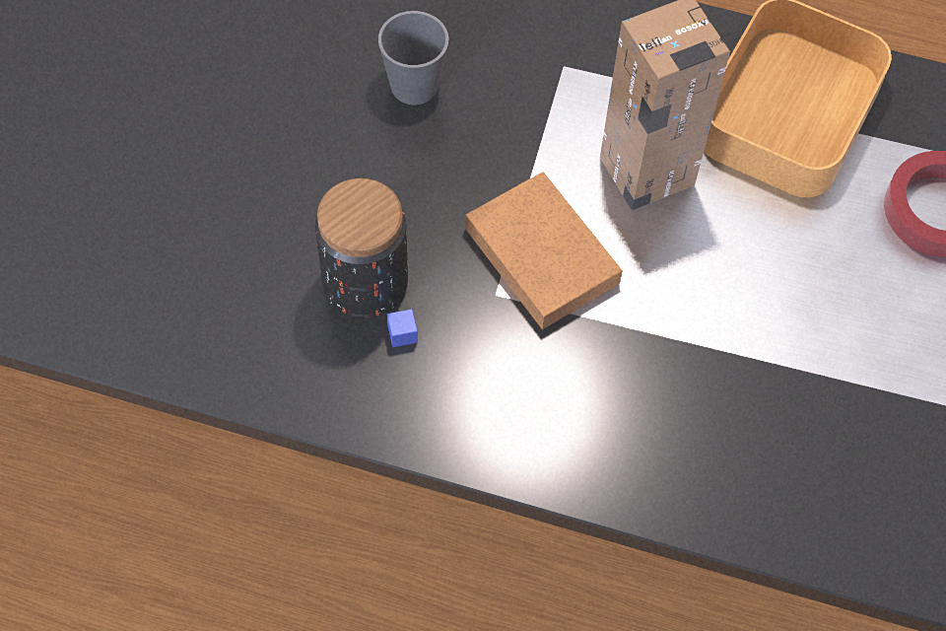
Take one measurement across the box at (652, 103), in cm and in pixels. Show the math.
Physical size ≈ 9.7 cm
Opposite edges: (610, 96), (713, 113)
Size in the image = √((713 − 610)² + (113 − 96)²) = 104 px
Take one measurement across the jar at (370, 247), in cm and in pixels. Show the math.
Physical size ≈ 7.9 cm
Opposite edges: (318, 249), (406, 246)
Size in the image = √((406 − 318)² + (249 − 246)²) = 88 px
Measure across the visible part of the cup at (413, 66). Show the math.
Physical size ≈ 9.1 cm
Opposite edges: (413, 11), (413, 104)
Size in the image = 104 − 11 = 93 px
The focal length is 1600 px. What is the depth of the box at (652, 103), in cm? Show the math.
Depth = focal length × physical size / size in the image = 1600 × 9.7 / 104 = 149.2 cm
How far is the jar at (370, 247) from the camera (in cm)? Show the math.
Depth = focal length × physical size / size in the image = 1600 × 7.9 / 88 = 143.6 cm
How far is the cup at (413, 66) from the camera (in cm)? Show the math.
Depth = focal length × physical size / size in the image = 1600 × 9.1 / 93 = 156.6 cm
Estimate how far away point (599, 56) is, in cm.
165.3
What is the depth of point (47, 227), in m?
1.55
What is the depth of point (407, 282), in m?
1.51
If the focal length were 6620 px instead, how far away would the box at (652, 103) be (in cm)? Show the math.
Depth = focal length × physical size / size in the image = 6620 × 9.7 / 104 = 617.4 cm
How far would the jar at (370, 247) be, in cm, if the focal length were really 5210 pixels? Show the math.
Depth = focal length × physical size / size in the image = 5210 × 7.9 / 88 = 467.7 cm
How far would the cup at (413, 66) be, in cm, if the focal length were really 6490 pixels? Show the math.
Depth = focal length × physical size / size in the image = 6490 × 9.1 / 93 = 635.0 cm
